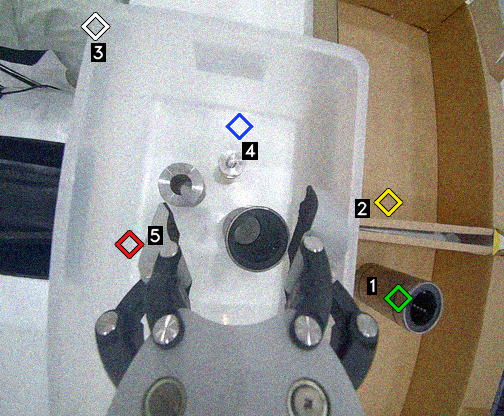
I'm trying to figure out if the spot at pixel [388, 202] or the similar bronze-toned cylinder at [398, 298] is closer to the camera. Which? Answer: the similar bronze-toned cylinder at [398, 298]
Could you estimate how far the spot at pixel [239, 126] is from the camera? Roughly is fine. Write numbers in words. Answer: twenty-two centimetres
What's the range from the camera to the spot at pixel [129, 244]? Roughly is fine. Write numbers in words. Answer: twenty centimetres
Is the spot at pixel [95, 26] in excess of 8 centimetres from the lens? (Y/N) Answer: Y
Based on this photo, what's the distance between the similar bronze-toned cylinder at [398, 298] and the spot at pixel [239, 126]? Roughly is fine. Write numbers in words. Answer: twenty-four centimetres
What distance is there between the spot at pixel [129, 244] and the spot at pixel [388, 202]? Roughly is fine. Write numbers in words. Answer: thirty-two centimetres
